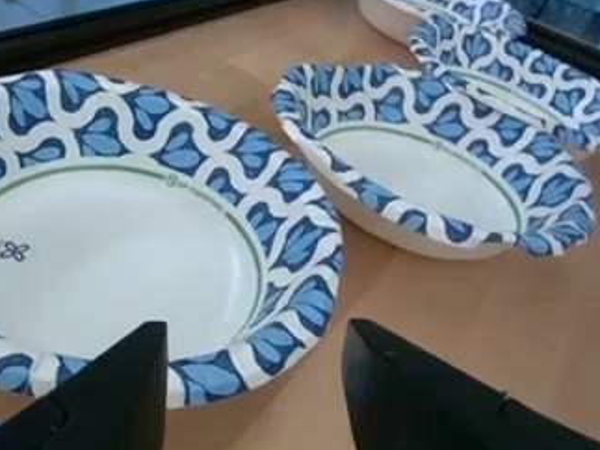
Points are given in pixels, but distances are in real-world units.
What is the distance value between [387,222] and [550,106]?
0.28 m

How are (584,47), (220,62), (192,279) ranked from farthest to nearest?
(584,47) > (220,62) > (192,279)

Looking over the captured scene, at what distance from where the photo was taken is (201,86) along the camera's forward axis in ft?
1.39

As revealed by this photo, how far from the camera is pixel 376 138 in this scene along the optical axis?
1.384 feet

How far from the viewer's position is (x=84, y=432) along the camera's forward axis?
0.205 ft

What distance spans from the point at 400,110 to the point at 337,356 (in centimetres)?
22.1

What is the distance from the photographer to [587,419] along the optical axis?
0.29m

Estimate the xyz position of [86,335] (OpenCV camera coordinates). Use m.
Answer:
(-0.082, 0.042, 0.220)

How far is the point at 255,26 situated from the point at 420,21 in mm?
158

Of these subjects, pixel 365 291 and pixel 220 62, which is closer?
pixel 365 291

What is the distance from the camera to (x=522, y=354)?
31.3 cm

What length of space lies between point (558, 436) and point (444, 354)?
0.23m

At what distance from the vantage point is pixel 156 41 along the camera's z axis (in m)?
0.46

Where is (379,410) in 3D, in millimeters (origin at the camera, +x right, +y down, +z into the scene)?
(11, 27, 90)

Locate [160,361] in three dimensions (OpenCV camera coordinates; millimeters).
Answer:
(-22, 22, 93)

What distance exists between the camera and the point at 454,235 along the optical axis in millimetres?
304

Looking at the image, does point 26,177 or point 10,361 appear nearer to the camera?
point 10,361

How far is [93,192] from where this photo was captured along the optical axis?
11.12 inches

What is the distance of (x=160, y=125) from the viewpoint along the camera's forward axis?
302 millimetres

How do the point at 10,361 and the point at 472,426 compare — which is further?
the point at 10,361

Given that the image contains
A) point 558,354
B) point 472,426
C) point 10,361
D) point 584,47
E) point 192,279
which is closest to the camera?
point 472,426

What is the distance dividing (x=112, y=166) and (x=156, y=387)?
227 millimetres
